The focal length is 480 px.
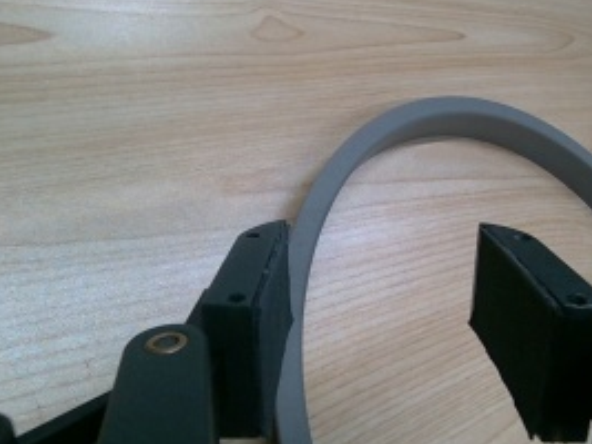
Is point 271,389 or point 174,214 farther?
point 174,214

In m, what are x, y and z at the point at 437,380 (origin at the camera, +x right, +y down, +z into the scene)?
(0.045, 0.050, 0.147)

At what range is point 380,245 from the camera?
0.519ft

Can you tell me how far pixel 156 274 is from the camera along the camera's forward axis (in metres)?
0.127

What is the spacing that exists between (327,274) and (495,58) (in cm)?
15.6

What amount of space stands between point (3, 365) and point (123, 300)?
27 mm

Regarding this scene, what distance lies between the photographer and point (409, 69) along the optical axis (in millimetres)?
200

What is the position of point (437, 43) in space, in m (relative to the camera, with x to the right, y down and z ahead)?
(0.065, -0.081, 0.216)

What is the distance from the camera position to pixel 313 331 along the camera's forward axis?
13.7 centimetres

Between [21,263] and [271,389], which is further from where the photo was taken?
[21,263]

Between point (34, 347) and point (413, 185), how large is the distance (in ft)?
0.415

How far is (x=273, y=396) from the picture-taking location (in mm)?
83

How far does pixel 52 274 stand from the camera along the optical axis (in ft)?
0.388

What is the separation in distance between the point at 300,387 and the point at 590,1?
33.8 centimetres

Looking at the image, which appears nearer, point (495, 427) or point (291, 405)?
point (291, 405)

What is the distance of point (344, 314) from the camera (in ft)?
0.470

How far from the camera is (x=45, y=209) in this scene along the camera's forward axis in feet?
0.405

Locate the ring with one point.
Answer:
(582,169)
